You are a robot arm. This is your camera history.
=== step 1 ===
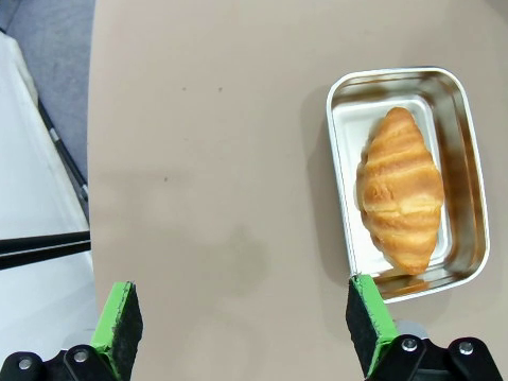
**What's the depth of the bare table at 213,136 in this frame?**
345 mm, roughly.

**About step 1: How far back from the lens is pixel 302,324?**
Estimated at 342 mm.

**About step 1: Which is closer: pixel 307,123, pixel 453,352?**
That's pixel 453,352.

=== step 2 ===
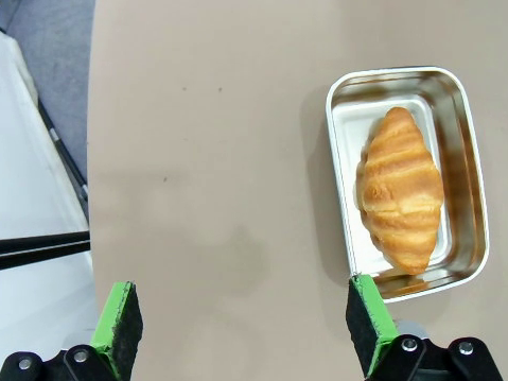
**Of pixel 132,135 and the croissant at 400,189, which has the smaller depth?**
The croissant at 400,189, I think.

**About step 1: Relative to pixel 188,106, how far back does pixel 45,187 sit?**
Something like 731 mm.

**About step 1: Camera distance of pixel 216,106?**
Pixel 216,106 sits about 345 mm away.

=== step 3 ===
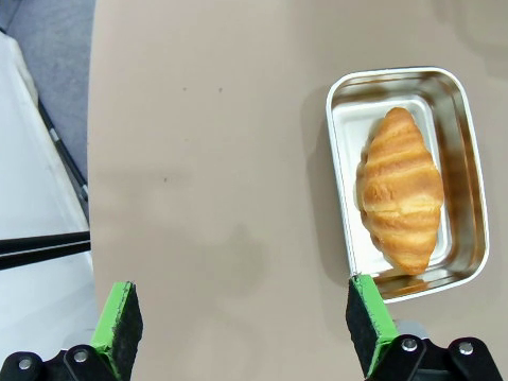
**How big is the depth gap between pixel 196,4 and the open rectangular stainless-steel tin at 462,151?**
51 mm farther.

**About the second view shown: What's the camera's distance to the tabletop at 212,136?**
The tabletop at 212,136 sits about 345 mm away.

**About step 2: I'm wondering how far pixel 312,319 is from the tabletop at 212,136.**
Close to 192 mm.

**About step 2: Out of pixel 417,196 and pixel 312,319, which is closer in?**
Pixel 417,196 is nearer the lens.

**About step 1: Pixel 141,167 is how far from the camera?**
Somewhere near 345 mm.

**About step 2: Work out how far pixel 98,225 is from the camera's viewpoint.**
The depth is 345 mm.

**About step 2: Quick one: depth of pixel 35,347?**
It's about 654 mm away.

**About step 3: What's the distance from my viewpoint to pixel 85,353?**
It's about 89 mm away.

